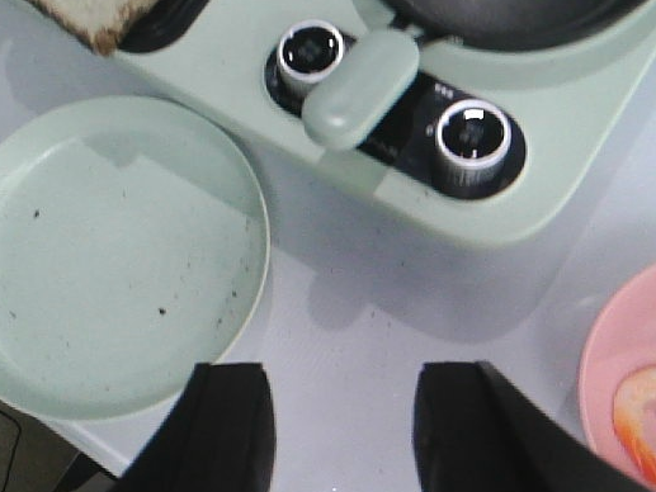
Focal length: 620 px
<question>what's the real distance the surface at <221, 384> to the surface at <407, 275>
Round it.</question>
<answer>Approx. 24 centimetres</answer>
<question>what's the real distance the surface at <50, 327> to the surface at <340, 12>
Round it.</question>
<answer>Approx. 23 centimetres</answer>
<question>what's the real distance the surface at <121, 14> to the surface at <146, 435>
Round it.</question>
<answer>Approx. 22 centimetres</answer>
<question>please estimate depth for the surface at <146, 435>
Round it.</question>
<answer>Approx. 33 centimetres</answer>
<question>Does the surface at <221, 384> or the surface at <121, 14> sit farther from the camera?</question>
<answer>The surface at <121, 14></answer>
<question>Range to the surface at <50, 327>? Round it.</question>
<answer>Approx. 35 centimetres</answer>
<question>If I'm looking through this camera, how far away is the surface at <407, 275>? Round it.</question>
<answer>Approx. 34 centimetres</answer>
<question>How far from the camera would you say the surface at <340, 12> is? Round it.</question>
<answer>Approx. 31 centimetres</answer>
